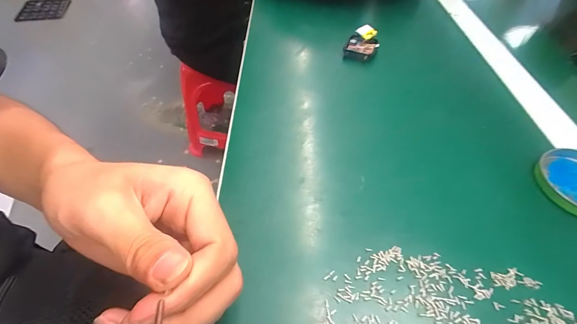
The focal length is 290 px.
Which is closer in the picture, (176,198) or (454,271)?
(176,198)

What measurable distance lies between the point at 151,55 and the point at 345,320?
1666 millimetres

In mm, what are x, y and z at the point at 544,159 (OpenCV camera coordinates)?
(226, -2, 249)

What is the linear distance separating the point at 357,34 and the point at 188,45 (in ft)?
1.74

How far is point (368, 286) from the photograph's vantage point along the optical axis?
0.18 m

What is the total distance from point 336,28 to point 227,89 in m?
0.60

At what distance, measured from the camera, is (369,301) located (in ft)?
0.57

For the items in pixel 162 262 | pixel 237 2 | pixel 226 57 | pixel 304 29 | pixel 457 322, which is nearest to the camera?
pixel 162 262

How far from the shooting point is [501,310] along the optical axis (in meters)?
0.17

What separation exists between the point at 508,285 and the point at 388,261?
0.248 feet

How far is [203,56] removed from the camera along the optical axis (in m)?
0.74

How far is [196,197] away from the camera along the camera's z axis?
140 mm

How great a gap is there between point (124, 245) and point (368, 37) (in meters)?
0.35

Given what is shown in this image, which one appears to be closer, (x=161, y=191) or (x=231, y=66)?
(x=161, y=191)

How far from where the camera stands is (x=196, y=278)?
0.12 m

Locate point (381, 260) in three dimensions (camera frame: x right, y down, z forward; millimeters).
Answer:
(62, 66, 191)

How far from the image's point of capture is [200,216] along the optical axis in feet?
0.45

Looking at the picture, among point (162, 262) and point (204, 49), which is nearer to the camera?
point (162, 262)

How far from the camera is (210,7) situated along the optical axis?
63.2cm

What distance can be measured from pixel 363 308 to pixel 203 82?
88.9 centimetres

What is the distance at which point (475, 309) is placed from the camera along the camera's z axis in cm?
17.3

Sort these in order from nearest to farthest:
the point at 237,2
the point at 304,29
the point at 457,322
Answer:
the point at 457,322
the point at 304,29
the point at 237,2

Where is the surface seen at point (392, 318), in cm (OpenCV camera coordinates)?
(6.2, 9.3, 16.9)
